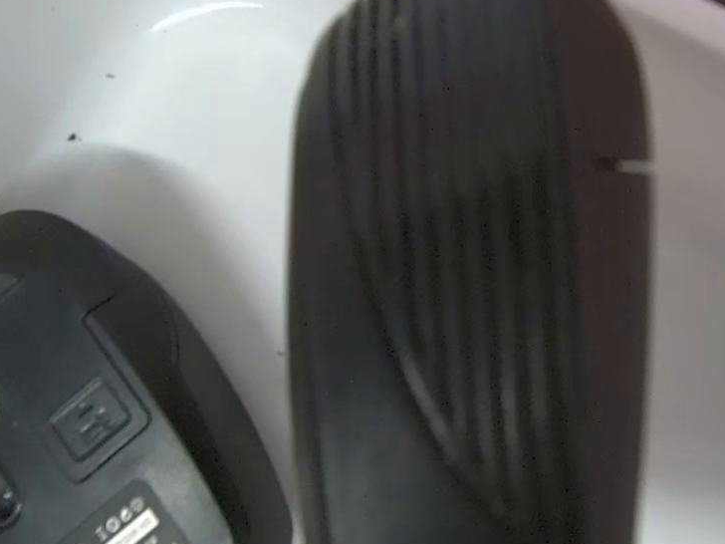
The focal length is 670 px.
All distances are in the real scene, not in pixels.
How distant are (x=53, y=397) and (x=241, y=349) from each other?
0.04m

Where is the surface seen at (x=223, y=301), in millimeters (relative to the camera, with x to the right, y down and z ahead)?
(-32, 5, 167)

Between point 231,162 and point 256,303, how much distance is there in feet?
0.11

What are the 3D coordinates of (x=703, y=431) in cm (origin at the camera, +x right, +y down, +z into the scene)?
(7.5, 3.2, 14.6)

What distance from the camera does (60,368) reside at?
0.14 metres

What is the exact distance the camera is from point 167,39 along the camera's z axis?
16.5 cm

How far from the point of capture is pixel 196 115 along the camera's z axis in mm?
167

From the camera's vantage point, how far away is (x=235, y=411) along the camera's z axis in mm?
150

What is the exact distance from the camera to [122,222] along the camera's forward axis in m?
0.17

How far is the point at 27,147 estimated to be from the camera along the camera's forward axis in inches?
6.43

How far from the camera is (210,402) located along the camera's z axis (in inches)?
5.76

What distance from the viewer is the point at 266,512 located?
14.7cm

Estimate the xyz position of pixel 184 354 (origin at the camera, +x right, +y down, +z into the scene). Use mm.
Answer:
(-36, 15, 147)

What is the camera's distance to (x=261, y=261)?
0.541ft
